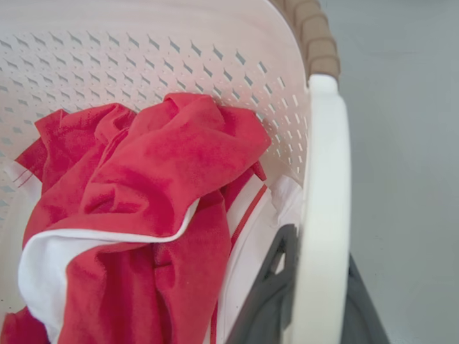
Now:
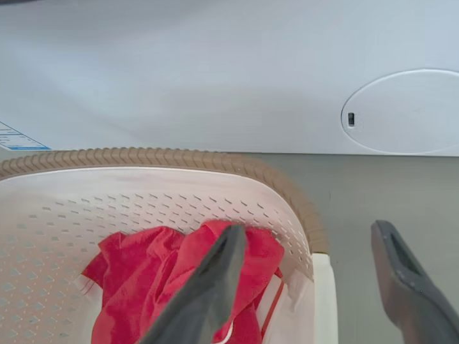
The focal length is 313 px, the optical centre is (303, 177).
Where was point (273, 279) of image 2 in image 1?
[253, 177]
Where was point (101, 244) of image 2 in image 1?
[39, 125]
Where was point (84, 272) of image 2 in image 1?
[19, 160]
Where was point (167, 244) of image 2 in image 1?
[118, 124]
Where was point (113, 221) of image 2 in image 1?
[51, 90]
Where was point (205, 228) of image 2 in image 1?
[169, 102]
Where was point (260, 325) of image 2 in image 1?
[231, 230]
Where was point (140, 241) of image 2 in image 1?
[86, 122]
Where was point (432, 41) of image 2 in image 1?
out of view
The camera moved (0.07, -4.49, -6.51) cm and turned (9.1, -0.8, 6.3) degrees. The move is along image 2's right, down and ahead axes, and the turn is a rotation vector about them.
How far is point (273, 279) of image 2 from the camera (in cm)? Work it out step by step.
In image 1: (253, 177)
Lens distortion: small
With the camera's turn undone = (253, 177) rotated by (-9.1, 0.8, -6.3) degrees = (260, 232)
Shift in y = 232 - 279 = -47 px
Pixels from centre = 232 - 177 = 55 px
Depth = (focal length · move down - pixels from centre · move ahead) / shift = (313 · (-4.49) - 55 · (-6.51)) / (-47) = (-1405.37 - (-358.05)) / (-47) = -1047.32 / (-47) = 22.3 cm
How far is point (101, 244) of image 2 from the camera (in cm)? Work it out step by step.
In image 1: (39, 125)
Lens distortion: too large to triangulate
Estimated depth ≈ 28.6 cm
